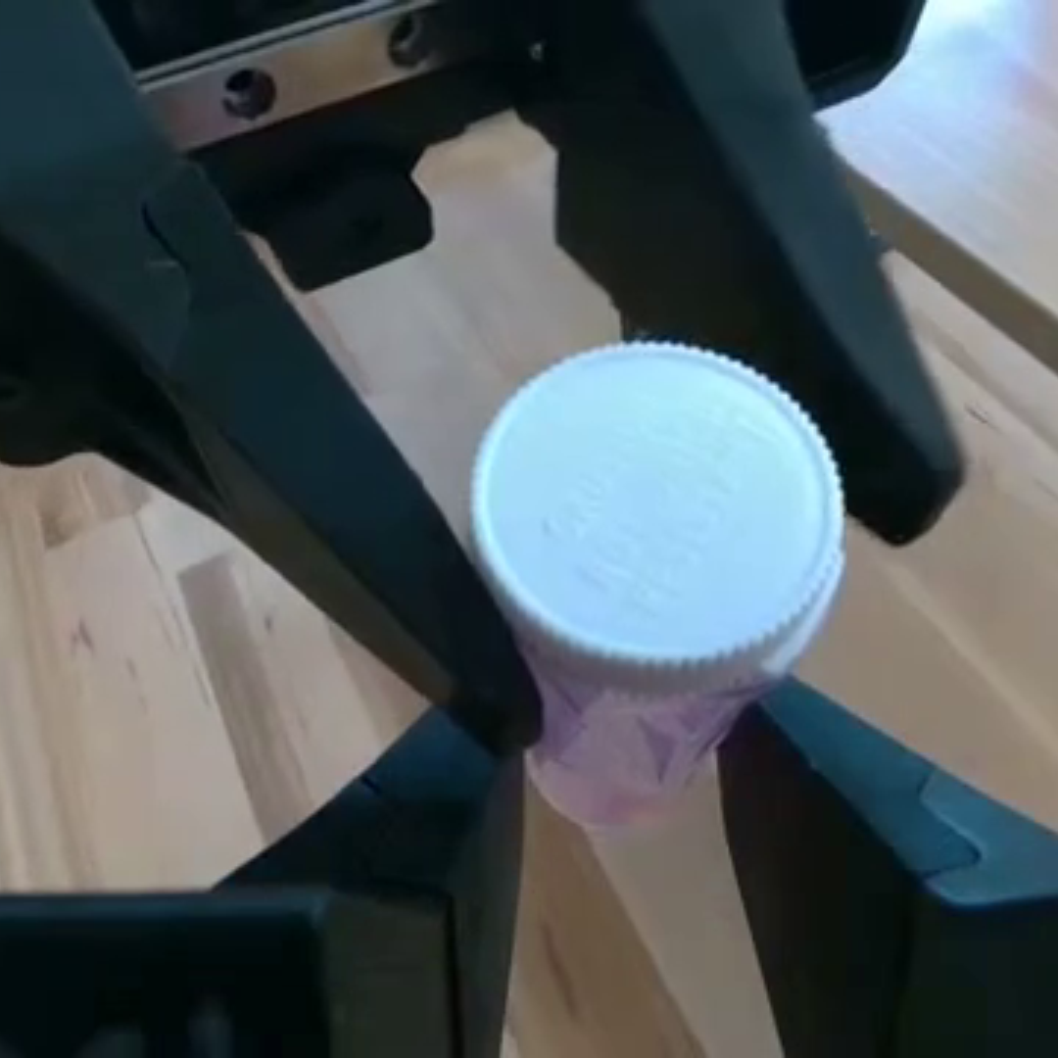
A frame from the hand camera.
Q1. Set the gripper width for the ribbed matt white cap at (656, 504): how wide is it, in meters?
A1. 0.026 m wide.

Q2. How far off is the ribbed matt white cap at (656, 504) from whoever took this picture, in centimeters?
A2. The depth is 6.8 cm.

